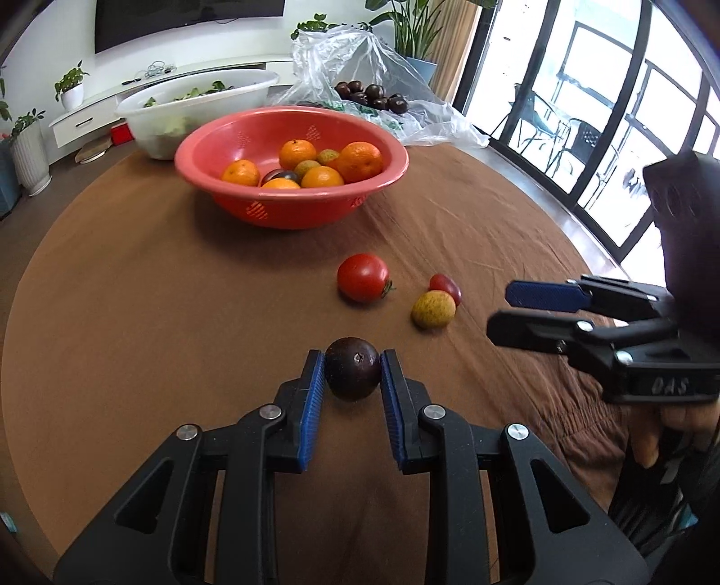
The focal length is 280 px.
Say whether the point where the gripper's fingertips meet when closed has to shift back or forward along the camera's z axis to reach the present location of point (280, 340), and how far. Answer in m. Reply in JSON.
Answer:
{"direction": "forward", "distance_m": 0.026}

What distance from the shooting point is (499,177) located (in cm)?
38.0

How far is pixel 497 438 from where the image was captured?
66mm

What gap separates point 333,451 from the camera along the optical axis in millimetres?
123

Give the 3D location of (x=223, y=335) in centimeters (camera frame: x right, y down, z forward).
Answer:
(-7.6, 2.8, 15.1)

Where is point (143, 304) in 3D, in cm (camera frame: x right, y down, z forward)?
(-14.2, 1.1, 15.0)

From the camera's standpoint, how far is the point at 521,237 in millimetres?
277

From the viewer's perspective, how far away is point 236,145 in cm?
24.2

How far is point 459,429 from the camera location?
0.067 metres

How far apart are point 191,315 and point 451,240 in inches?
8.72

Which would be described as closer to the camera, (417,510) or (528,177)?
(417,510)

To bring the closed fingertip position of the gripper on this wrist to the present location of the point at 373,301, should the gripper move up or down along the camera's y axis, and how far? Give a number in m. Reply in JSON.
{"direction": "up", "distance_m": 0.026}

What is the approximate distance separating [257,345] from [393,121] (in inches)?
12.16

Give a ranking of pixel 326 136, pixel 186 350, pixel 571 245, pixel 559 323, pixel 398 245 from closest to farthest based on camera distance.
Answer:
1. pixel 559 323
2. pixel 186 350
3. pixel 398 245
4. pixel 326 136
5. pixel 571 245

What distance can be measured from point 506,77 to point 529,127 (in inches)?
19.86

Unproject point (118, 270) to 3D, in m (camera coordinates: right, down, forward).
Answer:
(-0.184, -0.014, 0.161)

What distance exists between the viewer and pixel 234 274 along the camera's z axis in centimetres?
18.0

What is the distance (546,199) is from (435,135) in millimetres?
1879

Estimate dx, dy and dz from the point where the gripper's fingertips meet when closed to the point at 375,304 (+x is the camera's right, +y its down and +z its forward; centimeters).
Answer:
(1.6, -2.4, 5.3)

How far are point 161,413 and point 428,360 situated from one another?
6.33 inches

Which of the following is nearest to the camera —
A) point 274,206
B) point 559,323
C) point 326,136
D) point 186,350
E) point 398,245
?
point 559,323

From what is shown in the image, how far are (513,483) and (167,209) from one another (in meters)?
0.294

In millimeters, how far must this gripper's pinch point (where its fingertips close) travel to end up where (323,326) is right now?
42

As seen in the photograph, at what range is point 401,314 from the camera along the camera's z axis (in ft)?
0.598

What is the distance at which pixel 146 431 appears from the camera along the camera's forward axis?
105mm

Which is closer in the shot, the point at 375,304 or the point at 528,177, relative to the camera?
the point at 375,304
